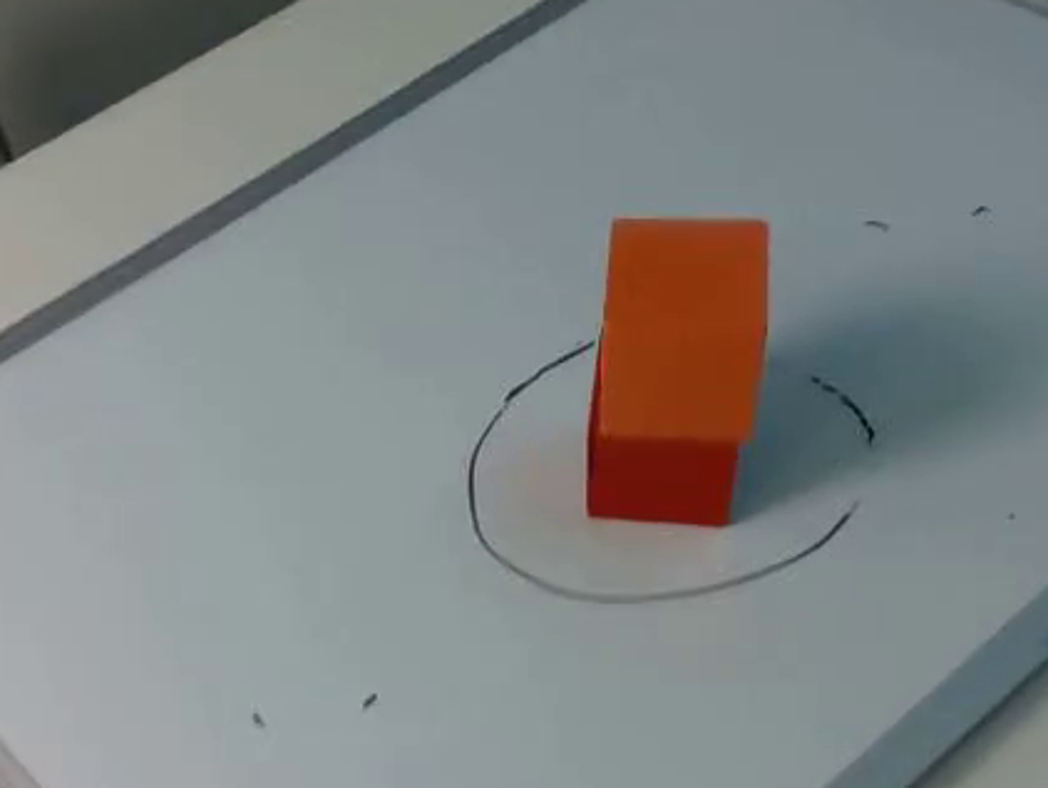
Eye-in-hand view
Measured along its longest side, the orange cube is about 10.6 cm.
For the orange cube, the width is 5.1 cm.
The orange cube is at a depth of 47.3 cm.
